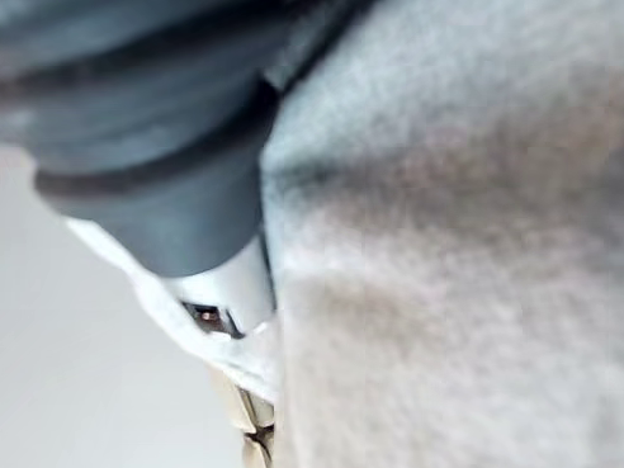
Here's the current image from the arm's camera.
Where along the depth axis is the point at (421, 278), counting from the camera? 69 mm
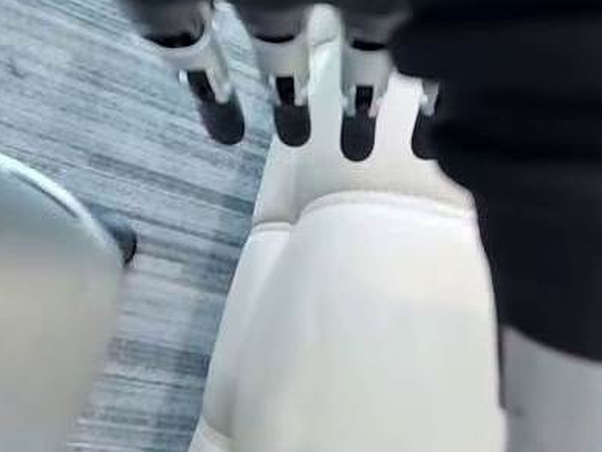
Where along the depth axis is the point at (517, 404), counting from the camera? 65 mm
